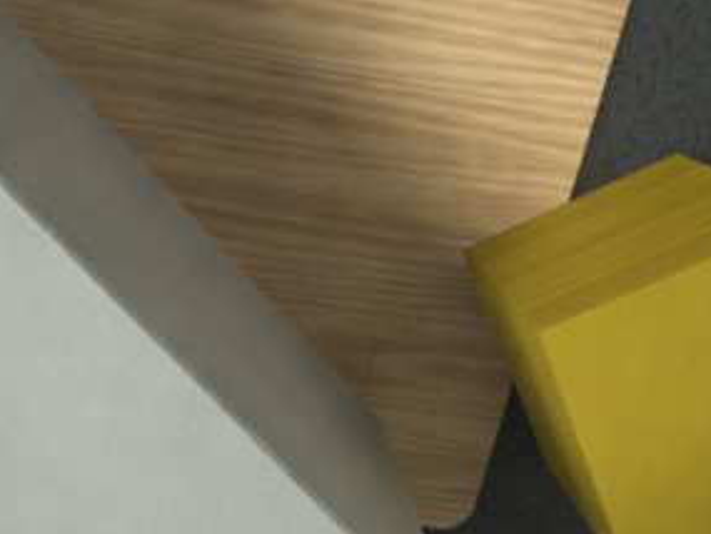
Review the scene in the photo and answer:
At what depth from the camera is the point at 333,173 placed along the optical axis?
0.229 metres

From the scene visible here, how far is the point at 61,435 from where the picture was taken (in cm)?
13.9

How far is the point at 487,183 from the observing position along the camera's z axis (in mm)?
235

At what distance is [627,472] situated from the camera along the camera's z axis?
0.647 ft

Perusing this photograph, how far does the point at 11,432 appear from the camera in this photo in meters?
0.138

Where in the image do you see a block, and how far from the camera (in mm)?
[684, 363], 191 mm

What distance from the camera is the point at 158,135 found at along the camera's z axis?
8.66 inches

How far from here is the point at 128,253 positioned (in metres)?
0.155
